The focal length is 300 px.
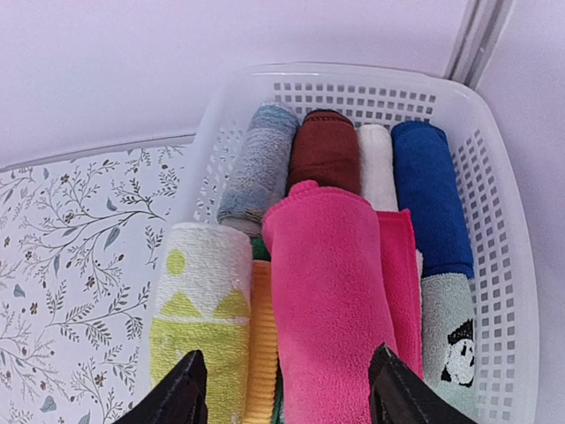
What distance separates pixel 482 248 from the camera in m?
0.217

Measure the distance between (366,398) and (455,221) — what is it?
0.559ft

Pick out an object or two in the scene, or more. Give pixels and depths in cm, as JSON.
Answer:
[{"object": "grey-blue towel", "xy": [258, 168], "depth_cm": 25.0}, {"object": "hot pink towel", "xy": [340, 300], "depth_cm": 14.7}, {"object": "dark red towel", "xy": [324, 152], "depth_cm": 26.7}, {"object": "blue towel", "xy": [428, 190], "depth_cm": 24.3}, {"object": "white basket", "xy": [508, 265], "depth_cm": 18.3}]

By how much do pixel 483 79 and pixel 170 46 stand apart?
13.26 inches

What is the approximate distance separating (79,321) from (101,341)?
1.60 inches

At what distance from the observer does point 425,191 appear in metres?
0.243

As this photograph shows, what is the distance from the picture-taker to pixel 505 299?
0.584ft

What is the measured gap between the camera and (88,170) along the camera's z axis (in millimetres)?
369

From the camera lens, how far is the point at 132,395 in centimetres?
23.7

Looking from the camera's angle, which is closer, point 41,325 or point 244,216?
point 244,216

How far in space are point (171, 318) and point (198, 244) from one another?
45 millimetres

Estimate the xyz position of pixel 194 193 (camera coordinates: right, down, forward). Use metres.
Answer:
(-0.068, -0.012, 0.222)

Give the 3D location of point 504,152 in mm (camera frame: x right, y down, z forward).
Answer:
(192, -50, 210)

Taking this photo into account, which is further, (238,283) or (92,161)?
(92,161)

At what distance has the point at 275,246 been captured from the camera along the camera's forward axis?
0.598 ft

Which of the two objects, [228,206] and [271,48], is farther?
[271,48]

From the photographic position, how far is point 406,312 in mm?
168

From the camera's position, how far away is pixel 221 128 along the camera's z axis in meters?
0.259
